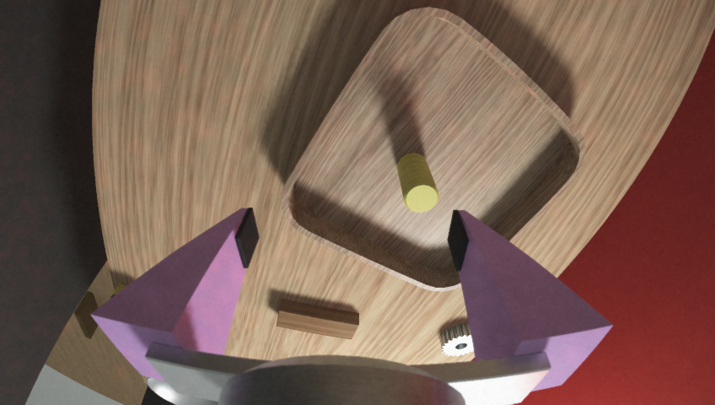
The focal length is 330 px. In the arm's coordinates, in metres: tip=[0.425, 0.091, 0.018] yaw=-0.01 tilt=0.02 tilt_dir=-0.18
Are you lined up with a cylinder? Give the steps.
Cylinder: pixel (416, 183)
Spot straight below the gripper: (354, 127)
Gap right in the image ≈ 0.039 m
Gap up in the image ≈ -0.021 m
Image right, in the arm's axes = (cos(yaw), sin(yaw)) = (cos(-0.01), sin(-0.01)) = (1.000, -0.010)
Image up, in the arm's axes = (-sin(yaw), cos(yaw)) = (0.010, 1.000)
Move = gap right * image right + gap up * image up = 0.039 * (1.000, -0.010) + (-0.021) * (0.010, 1.000) = (0.039, -0.021) m
Target = tip + move = (0.425, 0.091) + (0.039, -0.021) = (0.464, 0.070) m
Distance to move = sqrt(0.039^2 + (-0.021)^2) = 0.044 m
Lined up (within 0.02 m)? 0.044 >= 0.02, so no
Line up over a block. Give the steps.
Block: pixel (317, 319)
Spot straight below the gripper: (354, 127)
Gap right in the image ≈ -0.041 m
Gap up in the image ≈ -0.203 m
Image right, in the arm's axes = (cos(yaw), sin(yaw)) = (cos(-0.01), sin(-0.01)) = (1.000, -0.010)
Image up, in the arm's axes = (-sin(yaw), cos(yaw)) = (0.010, 1.000)
Move = gap right * image right + gap up * image up = -0.041 * (1.000, -0.010) + (-0.203) * (0.010, 1.000) = (-0.043, -0.203) m
Target = tip + move = (0.425, 0.091) + (-0.043, -0.203) = (0.382, -0.112) m
Distance to move = sqrt((-0.043)^2 + (-0.203)^2) = 0.208 m
Lined up already (within 0.02 m)? 0.208 >= 0.02, so no
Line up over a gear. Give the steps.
Gear: pixel (455, 337)
Spot straight below the gripper: (354, 127)
Gap right in the image ≈ 0.117 m
Gap up in the image ≈ -0.249 m
Image right, in the arm's axes = (cos(yaw), sin(yaw)) = (cos(-0.01), sin(-0.01)) = (1.000, -0.010)
Image up, in the arm's axes = (-sin(yaw), cos(yaw)) = (0.010, 1.000)
Move = gap right * image right + gap up * image up = 0.117 * (1.000, -0.010) + (-0.249) * (0.010, 1.000) = (0.115, -0.250) m
Target = tip + move = (0.425, 0.091) + (0.115, -0.250) = (0.540, -0.159) m
Distance to move = sqrt(0.115^2 + (-0.250)^2) = 0.275 m
Lined up already (within 0.02 m)? 0.275 >= 0.02, so no
